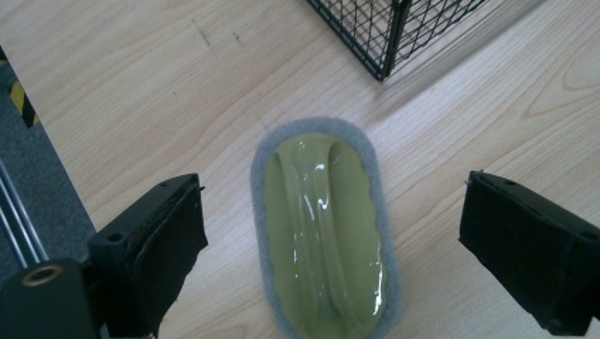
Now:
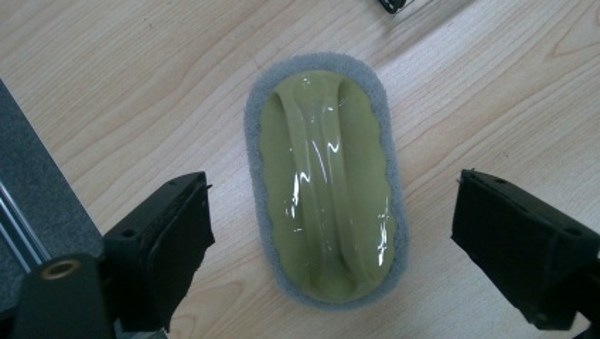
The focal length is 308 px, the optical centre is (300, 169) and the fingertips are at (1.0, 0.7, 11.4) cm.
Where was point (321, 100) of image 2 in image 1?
[314, 161]
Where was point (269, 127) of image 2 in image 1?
[270, 183]
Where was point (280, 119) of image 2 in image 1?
[279, 176]
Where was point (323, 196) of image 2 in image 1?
[314, 246]
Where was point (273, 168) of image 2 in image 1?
[274, 219]
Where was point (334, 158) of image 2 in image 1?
[324, 213]
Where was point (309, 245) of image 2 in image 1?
[304, 291]
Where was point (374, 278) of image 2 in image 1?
[365, 324]
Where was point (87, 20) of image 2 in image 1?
[123, 89]
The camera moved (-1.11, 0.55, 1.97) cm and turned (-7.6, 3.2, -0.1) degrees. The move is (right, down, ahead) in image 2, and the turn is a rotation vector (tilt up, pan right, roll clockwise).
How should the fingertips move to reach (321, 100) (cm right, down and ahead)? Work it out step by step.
Same point in image 1: (314, 161)
Lens distortion: small
Without the rotation = (314, 161) rotated by (7.6, -3.2, 0.1) degrees = (297, 120)
Disparity in x = 297 - 321 = -24 px
Pixels from centre = 297 - 300 = -3 px
Depth = (focal length × move right - pixels from centre × move ahead) / disparity = (308 × (-1.11) - (-3) × 1.97) / (-24) = (-341.88 - (-5.91)) / (-24) = -335.97 / (-24) = 14.0 cm
Right of the camera = (x - centre x) × depth / focal length = (321 - 300) × 14.0 / 308 = 1.0 cm
Down from the camera = (y - centre y) × depth / focal length = (100 - 169) × 14.0 / 308 = -3.1 cm
Offset = (right, down, depth) - fingertips = (1.0, -3.1, 14.0) - (1.0, 0.7, 11.4) = (0.0, -3.8, 2.6) cm
Would the fingertips close on that exact spot? no
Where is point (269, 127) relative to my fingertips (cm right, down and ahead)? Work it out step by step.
Same point in image 1: (270, 183)
Lens distortion: small
Without the rotation = (270, 183) rotated by (7.6, -3.2, 0.1) degrees = (252, 142)
Disparity in x = 252 - 269 = -17 px
Pixels from centre = 252 - 300 = -48 px
Depth = (focal length × move right - pixels from centre × move ahead) / disparity = (308 × (-1.11) - (-48) × 1.97) / (-17) = (-341.88 - (-94.56)) / (-17) = -247.32 / (-17) = 14.5 cm
Right of the camera = (x - centre x) × depth / focal length = (269 - 300) × 14.5 / 308 = -1.5 cm
Down from the camera = (y - centre y) × depth / focal length = (127 - 169) × 14.5 / 308 = -2.0 cm
Offset = (right, down, depth) - fingertips = (-1.5, -2.0, 14.5) - (1.0, 0.7, 11.4) = (-2.5, -2.7, 3.1) cm
Would the fingertips close on that exact spot? no
